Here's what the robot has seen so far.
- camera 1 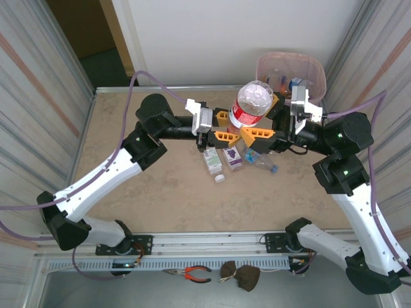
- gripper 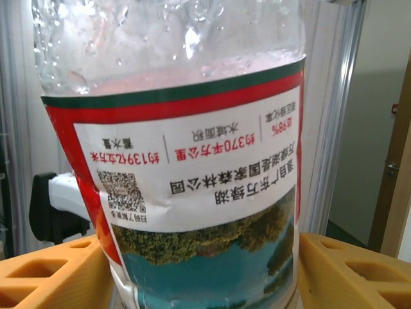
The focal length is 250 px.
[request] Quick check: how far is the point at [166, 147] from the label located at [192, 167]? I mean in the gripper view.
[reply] roughly 7 millimetres
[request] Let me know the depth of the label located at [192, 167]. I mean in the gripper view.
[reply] roughly 52 millimetres
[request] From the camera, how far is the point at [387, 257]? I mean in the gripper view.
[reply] roughly 72 millimetres
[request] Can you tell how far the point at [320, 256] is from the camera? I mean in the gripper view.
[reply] roughly 74 millimetres
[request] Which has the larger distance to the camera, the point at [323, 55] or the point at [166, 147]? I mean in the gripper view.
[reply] the point at [323, 55]
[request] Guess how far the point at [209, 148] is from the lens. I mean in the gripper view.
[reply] roughly 52 millimetres
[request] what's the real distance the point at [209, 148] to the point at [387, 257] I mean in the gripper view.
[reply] roughly 63 millimetres
